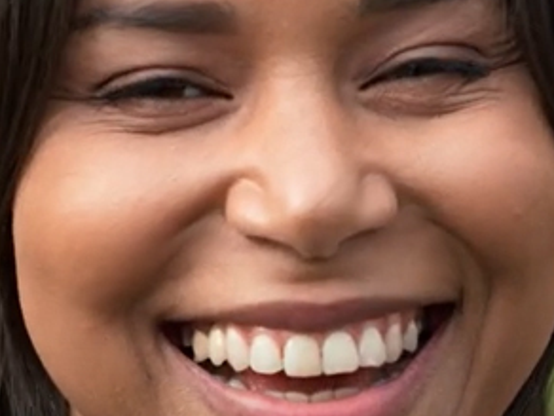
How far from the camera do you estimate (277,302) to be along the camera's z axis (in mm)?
1602

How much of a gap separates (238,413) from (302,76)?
11.1 inches

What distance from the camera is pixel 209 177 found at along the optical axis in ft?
5.28

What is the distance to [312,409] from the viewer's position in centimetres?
163

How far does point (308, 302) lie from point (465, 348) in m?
0.17

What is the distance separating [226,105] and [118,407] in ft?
0.90

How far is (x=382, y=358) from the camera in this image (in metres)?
1.65

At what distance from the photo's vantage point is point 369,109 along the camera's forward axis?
164 cm

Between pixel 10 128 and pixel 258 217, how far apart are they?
27 centimetres

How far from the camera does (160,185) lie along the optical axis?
162 centimetres

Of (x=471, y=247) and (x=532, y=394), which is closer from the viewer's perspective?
(x=471, y=247)

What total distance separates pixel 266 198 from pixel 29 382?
0.47 metres

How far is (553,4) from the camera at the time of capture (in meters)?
1.76

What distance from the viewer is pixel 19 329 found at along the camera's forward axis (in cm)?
187

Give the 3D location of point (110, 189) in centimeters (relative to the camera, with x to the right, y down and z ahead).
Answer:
(-14, -2, 164)

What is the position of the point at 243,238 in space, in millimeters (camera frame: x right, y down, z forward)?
(-26, 24, 1597)

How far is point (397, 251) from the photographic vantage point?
1.62 meters

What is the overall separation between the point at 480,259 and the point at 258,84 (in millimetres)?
240

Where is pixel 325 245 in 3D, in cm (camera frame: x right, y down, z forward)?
(4, 3, 156)

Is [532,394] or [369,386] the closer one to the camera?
[369,386]

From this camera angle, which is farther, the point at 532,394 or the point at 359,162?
the point at 532,394
